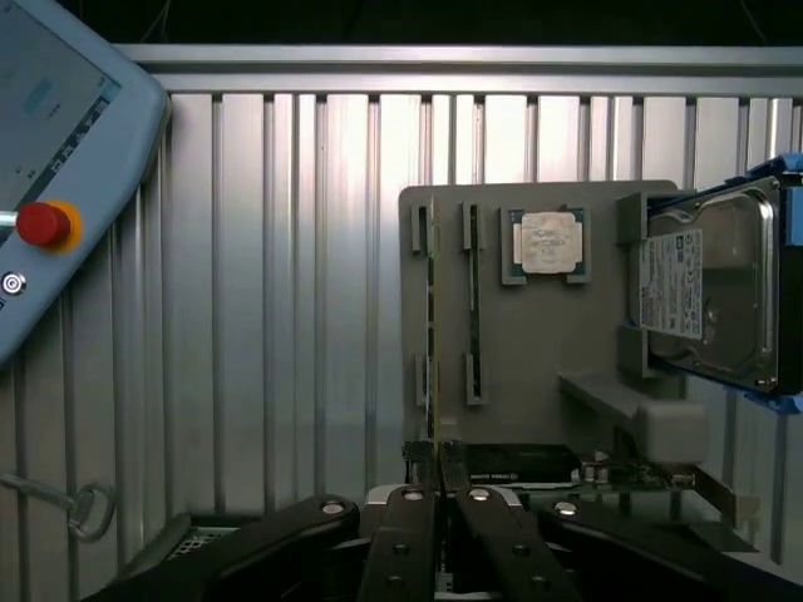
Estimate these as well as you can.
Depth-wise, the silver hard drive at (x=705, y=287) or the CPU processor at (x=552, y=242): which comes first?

The silver hard drive is closest.

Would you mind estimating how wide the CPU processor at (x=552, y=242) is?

Probably around 2.1 inches.

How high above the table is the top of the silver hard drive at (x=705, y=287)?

Its top is 5.9 inches up.

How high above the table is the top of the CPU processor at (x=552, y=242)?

Its top is 0.9 inches up.

